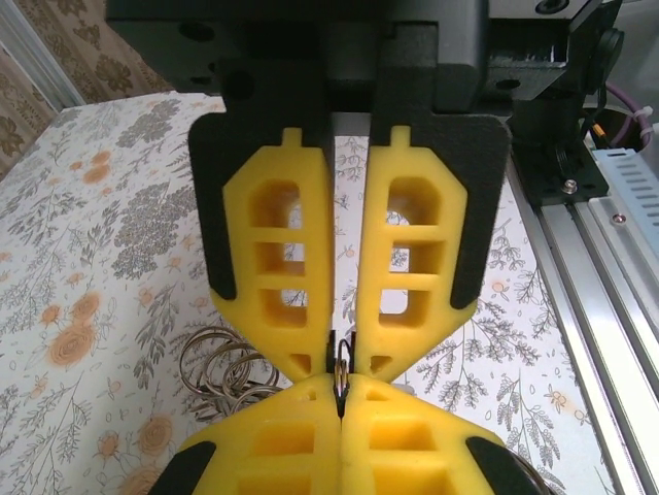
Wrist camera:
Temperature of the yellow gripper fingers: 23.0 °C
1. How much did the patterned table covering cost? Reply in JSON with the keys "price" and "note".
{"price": null, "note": "The photo doesn't show what the covering cost."}
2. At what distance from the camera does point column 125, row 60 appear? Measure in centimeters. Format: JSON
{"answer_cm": 71.4}
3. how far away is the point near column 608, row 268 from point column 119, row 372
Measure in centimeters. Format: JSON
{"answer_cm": 42.5}
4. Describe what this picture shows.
Yellow and black gripper fingers meet around a small shiny metal item above a floral-patterned surface, with a pile of metal rings to the left and a metal rail to the right.
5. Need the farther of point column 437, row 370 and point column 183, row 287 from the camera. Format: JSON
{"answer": "point column 183, row 287"}
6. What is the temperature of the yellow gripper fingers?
23.0 °C
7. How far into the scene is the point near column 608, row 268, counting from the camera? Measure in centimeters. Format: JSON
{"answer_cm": 32.7}
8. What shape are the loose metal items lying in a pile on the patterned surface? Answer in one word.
Round
